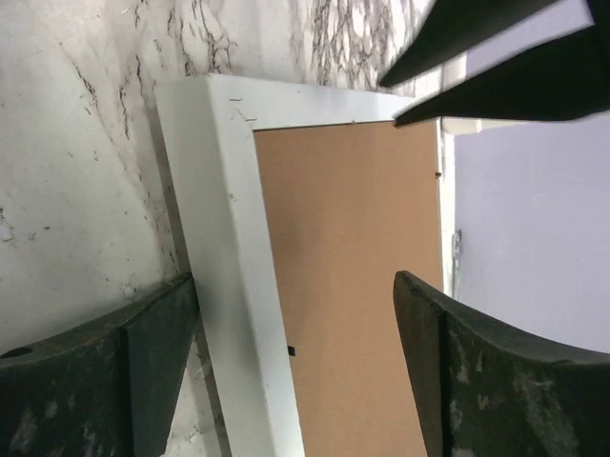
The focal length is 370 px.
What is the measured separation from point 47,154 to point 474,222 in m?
0.609

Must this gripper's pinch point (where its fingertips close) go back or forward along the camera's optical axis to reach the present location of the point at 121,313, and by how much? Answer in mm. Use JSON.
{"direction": "back", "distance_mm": 48}

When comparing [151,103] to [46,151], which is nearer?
[46,151]

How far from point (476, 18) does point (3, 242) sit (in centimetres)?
14.6

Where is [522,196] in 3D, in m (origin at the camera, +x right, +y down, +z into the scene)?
(0.328, -0.053, 0.565)

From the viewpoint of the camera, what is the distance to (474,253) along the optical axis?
61.6 cm

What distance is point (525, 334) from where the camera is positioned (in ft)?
0.276

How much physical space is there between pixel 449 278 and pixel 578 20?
0.389 metres

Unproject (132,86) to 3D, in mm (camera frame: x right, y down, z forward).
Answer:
(-61, -51, 129)

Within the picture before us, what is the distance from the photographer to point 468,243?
0.618 meters

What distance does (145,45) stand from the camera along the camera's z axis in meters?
0.133

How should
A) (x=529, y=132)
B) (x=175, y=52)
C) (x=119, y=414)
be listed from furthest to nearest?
(x=529, y=132), (x=175, y=52), (x=119, y=414)

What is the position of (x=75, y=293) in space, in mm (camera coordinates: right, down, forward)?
(-72, 19, 115)

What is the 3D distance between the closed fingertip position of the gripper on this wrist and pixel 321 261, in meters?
0.060

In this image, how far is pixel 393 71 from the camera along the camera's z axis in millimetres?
141

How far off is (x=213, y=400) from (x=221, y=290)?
0.060m

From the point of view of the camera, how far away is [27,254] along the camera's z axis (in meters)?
0.104

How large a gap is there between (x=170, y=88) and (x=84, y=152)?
0.112ft

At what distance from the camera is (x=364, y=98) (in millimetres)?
232

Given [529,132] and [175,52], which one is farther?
[529,132]

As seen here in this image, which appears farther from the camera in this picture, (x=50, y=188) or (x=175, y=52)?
(x=175, y=52)

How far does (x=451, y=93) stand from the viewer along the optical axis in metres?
0.125

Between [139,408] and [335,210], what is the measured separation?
0.478 feet

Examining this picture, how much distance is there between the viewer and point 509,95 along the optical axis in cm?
10.7

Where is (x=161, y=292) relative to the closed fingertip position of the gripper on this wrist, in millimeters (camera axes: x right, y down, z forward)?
(-41, 0, -29)

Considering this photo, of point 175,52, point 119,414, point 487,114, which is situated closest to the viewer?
point 119,414

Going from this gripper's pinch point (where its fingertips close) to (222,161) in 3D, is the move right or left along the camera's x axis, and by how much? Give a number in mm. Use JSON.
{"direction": "left", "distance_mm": 22}
